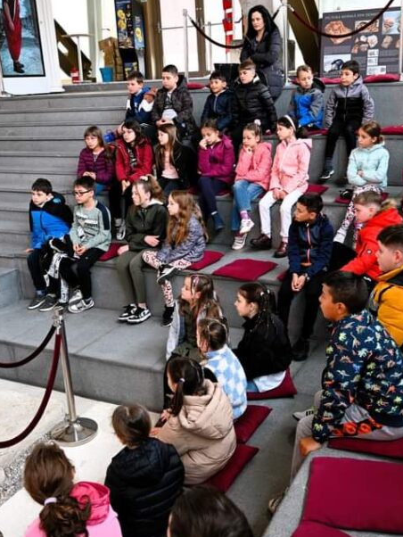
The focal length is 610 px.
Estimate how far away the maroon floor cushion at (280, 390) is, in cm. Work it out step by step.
Edge pixels: (248, 399), (291, 375)
Physical span ≈ 35.6 cm
Span in pixels = √((291 − 248)² + (399 − 375)²) = 49 px
Depth = focal length × physical span ÷ span in pixels = 610 × 35.6 ÷ 49 = 443.2 cm
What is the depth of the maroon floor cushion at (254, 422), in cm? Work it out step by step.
Edge pixels: (267, 406), (237, 442)
Physical span ≈ 31.8 cm
Span in pixels = √((267 − 237)² + (442 − 406)²) = 47 px
Depth = focal length × physical span ÷ span in pixels = 610 × 31.8 ÷ 47 = 412.7 cm
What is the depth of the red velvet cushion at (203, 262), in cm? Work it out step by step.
Edge pixels: (187, 268), (224, 254)
Physical span ≈ 38.5 cm
Span in pixels = √((224 − 187)² + (268 − 254)²) = 40 px
Depth = focal length × physical span ÷ span in pixels = 610 × 38.5 ÷ 40 = 587.1 cm
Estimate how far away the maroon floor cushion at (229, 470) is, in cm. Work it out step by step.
Edge pixels: (252, 446), (216, 487)
Physical span ≈ 33.0 cm
Span in pixels = √((252 − 216)² + (487 − 446)²) = 55 px
Depth = focal length × physical span ÷ span in pixels = 610 × 33.0 ÷ 55 = 366.0 cm
